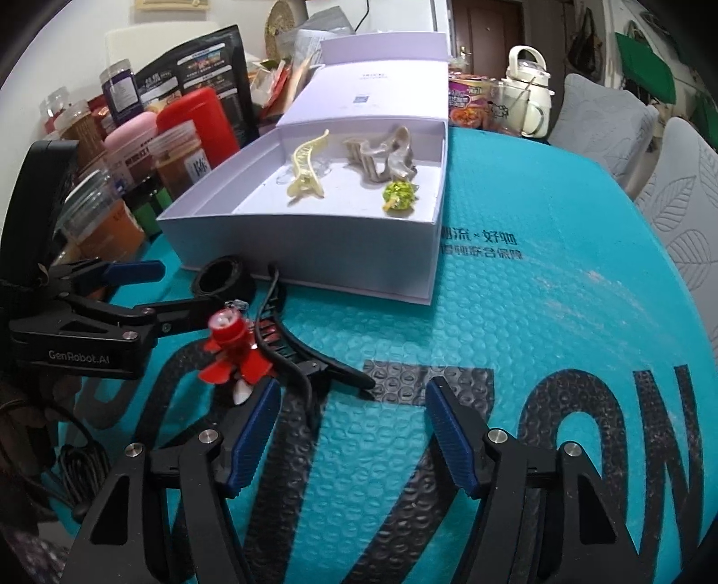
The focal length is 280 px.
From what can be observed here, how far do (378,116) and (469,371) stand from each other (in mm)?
292

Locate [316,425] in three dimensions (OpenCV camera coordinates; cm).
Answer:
(-1.8, 5.9, 12.8)

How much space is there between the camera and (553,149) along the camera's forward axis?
292mm

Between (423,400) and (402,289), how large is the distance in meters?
0.067

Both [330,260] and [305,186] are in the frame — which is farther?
[305,186]

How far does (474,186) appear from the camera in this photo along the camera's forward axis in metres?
0.246

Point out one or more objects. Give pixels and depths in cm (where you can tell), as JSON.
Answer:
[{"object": "mat", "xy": [538, 314], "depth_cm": 14.7}, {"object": "white kettle", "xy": [533, 91]}, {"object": "black ring band", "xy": [222, 279]}, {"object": "open white box", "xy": [313, 251], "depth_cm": 16.1}, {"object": "red flower clip", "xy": [234, 351], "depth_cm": 13.6}]

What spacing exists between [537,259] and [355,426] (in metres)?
0.175

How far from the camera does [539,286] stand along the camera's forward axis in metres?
0.160

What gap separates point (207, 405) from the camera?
0.459 ft

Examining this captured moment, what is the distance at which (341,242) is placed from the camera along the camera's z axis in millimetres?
149

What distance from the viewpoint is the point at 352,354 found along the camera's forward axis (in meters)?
0.150

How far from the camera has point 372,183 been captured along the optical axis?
267 millimetres

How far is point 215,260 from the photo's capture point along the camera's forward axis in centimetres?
18.3

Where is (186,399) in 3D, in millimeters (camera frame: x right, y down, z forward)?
(-104, 58, 144)

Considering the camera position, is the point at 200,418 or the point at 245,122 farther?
the point at 245,122

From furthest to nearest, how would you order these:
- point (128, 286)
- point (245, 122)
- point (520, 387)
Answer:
point (245, 122) > point (128, 286) > point (520, 387)

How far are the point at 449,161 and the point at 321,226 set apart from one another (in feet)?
0.763
